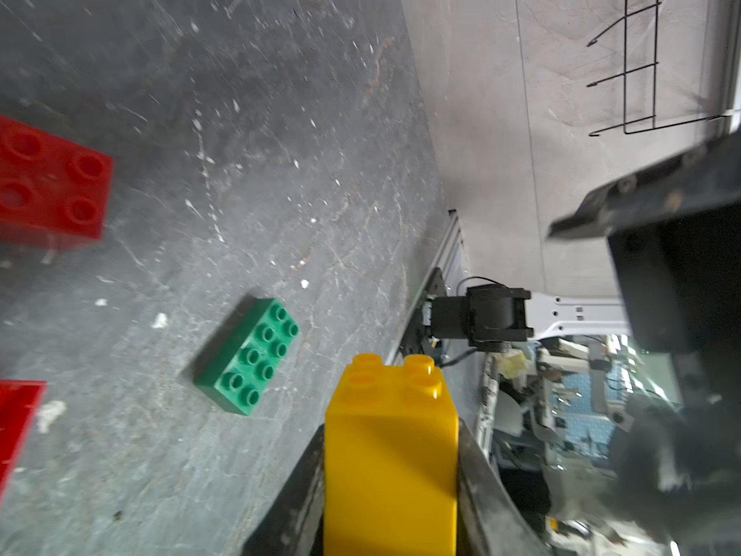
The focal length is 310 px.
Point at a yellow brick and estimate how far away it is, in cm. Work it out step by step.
Location: (392, 420)
Edges: (325, 454), (456, 456)
Size in pixels = sqrt((456 - 325)**2 + (456 - 454)**2) = 131 px
True size ~ 3.1 cm
Depth = focal length * true size / size in pixels = 310 * 3.1 / 131 = 7.3 cm
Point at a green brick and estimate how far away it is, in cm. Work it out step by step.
Location: (235, 377)
Edges: (229, 338), (274, 373)
Size in pixels = sqrt((274 - 229)**2 + (373 - 338)**2) = 57 px
True size ~ 3.5 cm
Depth = focal length * true size / size in pixels = 310 * 3.5 / 57 = 19.0 cm
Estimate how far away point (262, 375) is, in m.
0.194
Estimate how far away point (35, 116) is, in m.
0.132
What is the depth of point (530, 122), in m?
0.605
